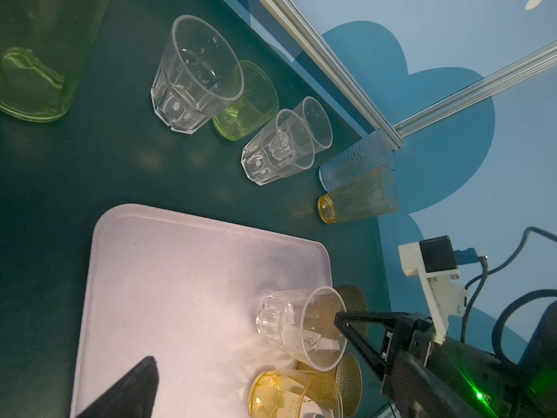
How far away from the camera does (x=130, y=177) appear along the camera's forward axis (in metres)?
0.249

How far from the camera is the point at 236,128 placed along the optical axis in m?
0.339

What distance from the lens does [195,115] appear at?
0.890 feet

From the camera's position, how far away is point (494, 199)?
0.591 m

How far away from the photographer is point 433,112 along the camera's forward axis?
72.2cm

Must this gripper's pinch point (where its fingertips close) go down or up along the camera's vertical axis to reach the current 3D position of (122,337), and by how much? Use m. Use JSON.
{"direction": "down", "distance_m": 0.055}

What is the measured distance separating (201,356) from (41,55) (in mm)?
272

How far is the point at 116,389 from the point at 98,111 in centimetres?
26.2

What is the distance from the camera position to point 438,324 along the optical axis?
0.662ft

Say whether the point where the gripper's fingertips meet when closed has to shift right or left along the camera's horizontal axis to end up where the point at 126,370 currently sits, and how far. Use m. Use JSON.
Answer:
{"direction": "left", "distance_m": 0.138}

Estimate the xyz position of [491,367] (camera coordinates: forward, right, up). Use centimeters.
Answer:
(18.9, 17.9, -12.4)

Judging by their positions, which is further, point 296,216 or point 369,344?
point 296,216

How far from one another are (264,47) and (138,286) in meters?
0.467

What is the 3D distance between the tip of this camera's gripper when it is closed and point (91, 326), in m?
0.195

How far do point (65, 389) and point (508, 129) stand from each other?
0.928 m

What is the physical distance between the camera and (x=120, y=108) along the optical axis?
10.21 inches

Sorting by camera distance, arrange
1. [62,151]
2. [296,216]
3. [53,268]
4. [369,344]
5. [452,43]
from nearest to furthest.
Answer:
[53,268] → [62,151] → [369,344] → [296,216] → [452,43]

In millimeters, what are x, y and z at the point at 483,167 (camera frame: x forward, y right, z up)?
(624, 537, 101)

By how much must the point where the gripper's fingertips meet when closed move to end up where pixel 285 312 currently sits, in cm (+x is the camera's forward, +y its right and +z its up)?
(17.5, 0.9, -5.8)

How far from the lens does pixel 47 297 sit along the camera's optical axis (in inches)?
7.14

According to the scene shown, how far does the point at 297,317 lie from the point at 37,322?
0.741 ft

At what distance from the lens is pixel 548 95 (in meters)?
0.579

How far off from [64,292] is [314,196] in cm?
40.9

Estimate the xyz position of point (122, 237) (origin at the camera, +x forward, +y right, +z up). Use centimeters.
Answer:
(22.7, -15.4, -2.7)

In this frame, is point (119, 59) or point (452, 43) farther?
point (452, 43)

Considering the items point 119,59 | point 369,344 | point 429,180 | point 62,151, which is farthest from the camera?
point 429,180

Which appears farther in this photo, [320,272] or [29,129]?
[320,272]
